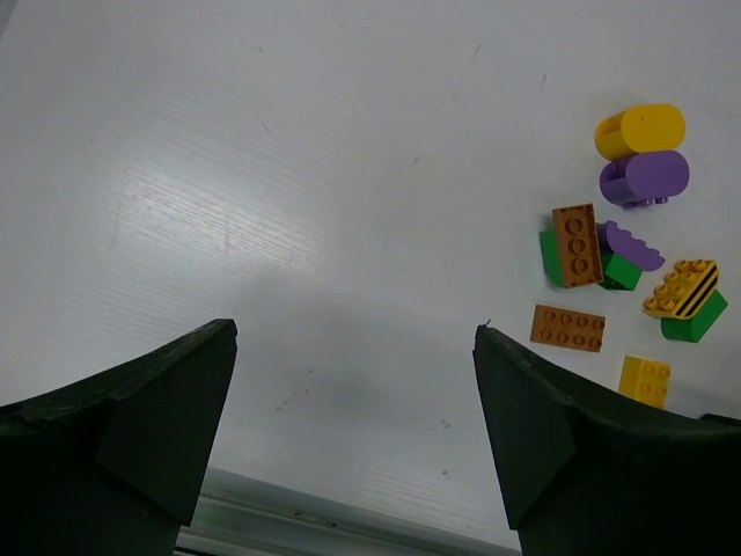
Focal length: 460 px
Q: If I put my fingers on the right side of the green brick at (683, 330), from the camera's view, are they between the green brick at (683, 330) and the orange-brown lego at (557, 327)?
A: no
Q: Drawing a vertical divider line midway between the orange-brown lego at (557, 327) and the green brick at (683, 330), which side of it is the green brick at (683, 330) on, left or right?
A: right
